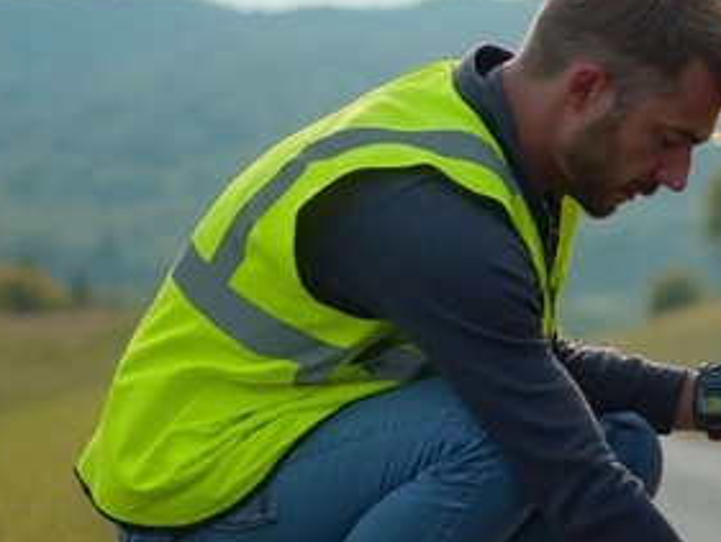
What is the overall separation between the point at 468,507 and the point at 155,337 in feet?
2.12

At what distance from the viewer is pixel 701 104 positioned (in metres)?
4.45

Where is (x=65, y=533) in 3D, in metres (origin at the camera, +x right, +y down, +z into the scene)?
(-0.88, 0.78, 8.93)

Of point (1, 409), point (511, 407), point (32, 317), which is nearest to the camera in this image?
point (511, 407)

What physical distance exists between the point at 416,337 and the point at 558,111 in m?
0.42

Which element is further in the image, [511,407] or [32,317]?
[32,317]

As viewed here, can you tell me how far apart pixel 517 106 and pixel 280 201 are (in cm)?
40

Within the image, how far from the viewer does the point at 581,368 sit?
5.17 metres

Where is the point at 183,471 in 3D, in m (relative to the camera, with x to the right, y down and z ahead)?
(-0.28, 0.32, 4.75)

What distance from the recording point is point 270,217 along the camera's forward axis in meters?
4.58

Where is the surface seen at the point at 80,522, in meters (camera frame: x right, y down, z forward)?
(-0.91, 0.82, 9.73)

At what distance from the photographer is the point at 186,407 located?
478 cm

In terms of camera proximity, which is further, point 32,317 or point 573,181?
point 32,317

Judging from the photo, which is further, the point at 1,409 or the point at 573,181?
the point at 1,409

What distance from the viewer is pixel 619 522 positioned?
14.1ft

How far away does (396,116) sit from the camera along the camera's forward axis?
456 cm

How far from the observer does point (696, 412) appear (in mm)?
5063

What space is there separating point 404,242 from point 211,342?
0.50 m

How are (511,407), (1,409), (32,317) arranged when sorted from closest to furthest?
(511,407) → (1,409) → (32,317)

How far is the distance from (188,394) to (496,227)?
0.67 meters

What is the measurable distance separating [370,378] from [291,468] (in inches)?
7.7

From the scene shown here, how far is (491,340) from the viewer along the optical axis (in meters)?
4.39

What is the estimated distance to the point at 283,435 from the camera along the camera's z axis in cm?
472
